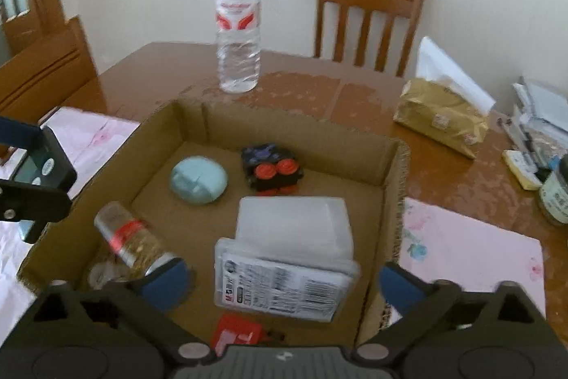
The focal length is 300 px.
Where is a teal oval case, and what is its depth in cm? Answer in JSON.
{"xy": [199, 180], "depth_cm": 27.4}
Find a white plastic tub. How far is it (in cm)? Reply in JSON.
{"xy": [294, 222], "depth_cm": 21.9}
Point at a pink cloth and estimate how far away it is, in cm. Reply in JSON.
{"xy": [470, 251], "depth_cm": 26.7}
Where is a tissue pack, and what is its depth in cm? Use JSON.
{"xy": [436, 120], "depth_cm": 35.9}
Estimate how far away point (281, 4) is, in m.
1.039
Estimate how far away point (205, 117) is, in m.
0.316
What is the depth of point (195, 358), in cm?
5.3
